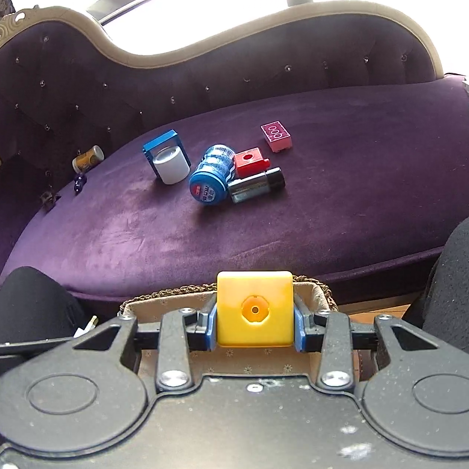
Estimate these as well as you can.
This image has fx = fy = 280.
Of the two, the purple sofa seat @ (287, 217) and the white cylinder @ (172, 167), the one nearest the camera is the purple sofa seat.
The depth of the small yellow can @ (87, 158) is 59cm.
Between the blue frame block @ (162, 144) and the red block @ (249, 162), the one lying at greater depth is the blue frame block.
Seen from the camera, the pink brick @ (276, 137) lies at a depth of 39cm.
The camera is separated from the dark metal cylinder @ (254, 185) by 33cm.
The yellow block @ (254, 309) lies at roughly 11cm from the camera.
